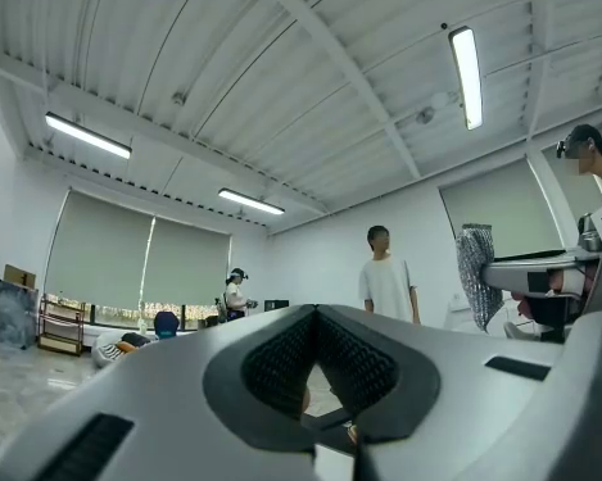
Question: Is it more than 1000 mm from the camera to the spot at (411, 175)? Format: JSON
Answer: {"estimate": true}

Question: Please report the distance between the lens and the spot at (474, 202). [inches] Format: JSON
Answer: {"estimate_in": 87.8}

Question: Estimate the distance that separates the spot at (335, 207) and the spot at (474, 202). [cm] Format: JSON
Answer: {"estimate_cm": 239.9}

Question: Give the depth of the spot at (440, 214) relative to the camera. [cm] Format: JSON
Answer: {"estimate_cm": 252.4}

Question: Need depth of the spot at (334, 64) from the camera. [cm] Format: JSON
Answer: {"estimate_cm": 119.5}

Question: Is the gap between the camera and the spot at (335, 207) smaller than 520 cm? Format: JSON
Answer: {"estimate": true}

